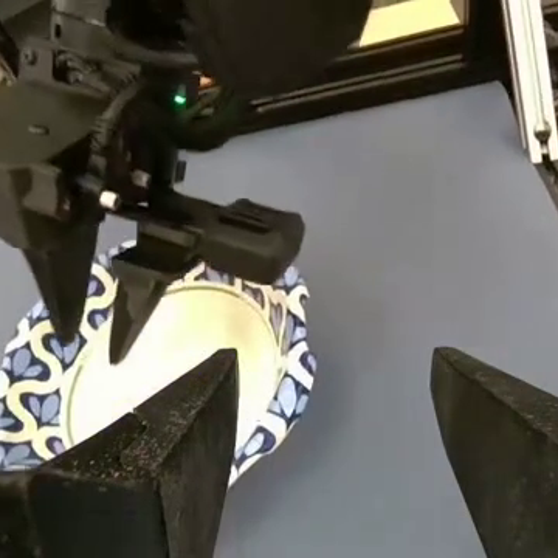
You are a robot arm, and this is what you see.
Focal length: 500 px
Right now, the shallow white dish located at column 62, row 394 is 22.3 cm from the gripper tips.
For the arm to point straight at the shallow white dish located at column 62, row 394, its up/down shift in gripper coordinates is 9.9 cm down.
